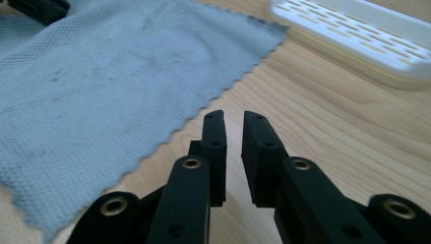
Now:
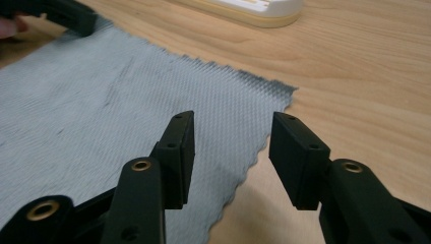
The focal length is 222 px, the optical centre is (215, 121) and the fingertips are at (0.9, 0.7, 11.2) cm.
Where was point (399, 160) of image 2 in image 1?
out of view
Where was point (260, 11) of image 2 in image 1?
[398, 69]
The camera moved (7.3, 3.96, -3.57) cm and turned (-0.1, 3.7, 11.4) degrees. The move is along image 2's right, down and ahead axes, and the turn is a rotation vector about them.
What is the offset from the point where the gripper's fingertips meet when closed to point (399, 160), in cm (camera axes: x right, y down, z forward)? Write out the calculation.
Same point in image 1: out of view, so can't triangulate
Depth ≈ 13.1 cm
Right of the camera = (x - centre x) * depth / focal length = (399 - 215) * 13.1 / 222 = 10.9 cm
Down from the camera = (y - centre y) * depth / focal length = (160 - 121) * 13.1 / 222 = 2.3 cm
From the fingertips = (right, down, depth) - fingertips = (10.9, 2.3, 13.1) - (0.9, 0.7, 11.2) = (10.0, 1.6, 1.9) cm
Would the fingertips close on that exact spot? no
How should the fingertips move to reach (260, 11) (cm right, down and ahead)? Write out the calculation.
Same point in image 1: (398, 69)
Lens distortion: small
With the camera's turn undone = (398, 69) rotated by (0.1, -3.7, -11.4) degrees = (362, 39)
Disparity in x = 362 - 260 = 102 px
Pixels from centre = 362 - 215 = 147 px
Depth = (focal length * move right - pixels from centre * move ahead) / disparity = (222 * 7.3 - 147 * (-3.57)) / 102 = (1620.6 - (-524.79)) / 102 = 2145.39 / 102 = 21.0 cm
Right of the camera ≈ 4.4 cm
Down from the camera ≈ -10.5 cm
From the fingertips = (right, down, depth) - fingertips = (4.4, -10.5, 21.0) - (0.9, 0.7, 11.2) = (3.5, -11.2, 9.8) cm
Would the fingertips close on that exact spot? no
